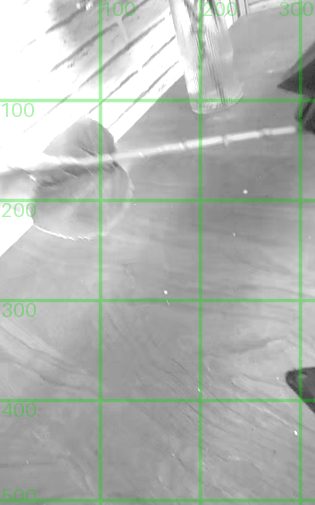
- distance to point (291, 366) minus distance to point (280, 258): -5.7 cm
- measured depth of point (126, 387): 27.0 cm
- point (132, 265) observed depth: 35.4 cm
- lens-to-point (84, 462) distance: 24.5 cm
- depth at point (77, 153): 15.6 cm
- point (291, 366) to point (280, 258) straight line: 10.0 cm
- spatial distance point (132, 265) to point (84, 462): 18.8 cm
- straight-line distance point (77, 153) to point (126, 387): 20.7 cm
